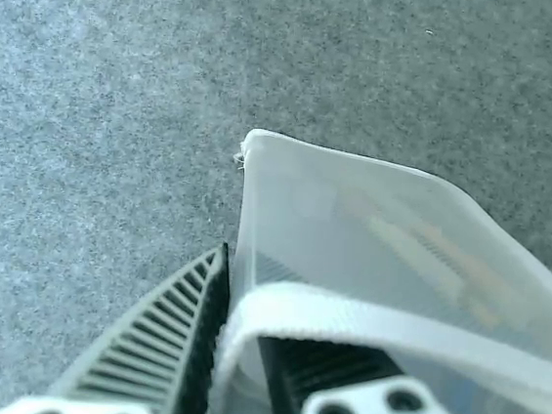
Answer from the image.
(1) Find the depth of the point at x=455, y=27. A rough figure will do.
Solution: I'd say 284mm.
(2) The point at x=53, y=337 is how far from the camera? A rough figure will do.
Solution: The camera is 237mm from the point at x=53, y=337.
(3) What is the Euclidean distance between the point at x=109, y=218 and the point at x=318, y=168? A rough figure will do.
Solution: The distance is about 122mm.
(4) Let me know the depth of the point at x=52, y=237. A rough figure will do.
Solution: Its depth is about 246mm.
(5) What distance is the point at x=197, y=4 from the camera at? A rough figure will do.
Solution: Somewhere near 275mm.
